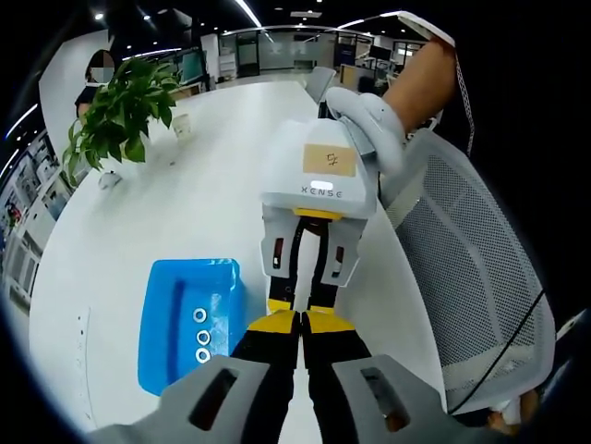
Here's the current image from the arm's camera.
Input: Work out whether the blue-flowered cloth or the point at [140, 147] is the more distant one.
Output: No blue-flowered cloth in view, so I can't say.
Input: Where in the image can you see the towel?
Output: I can't see the towel here.
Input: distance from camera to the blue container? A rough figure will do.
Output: 20 cm
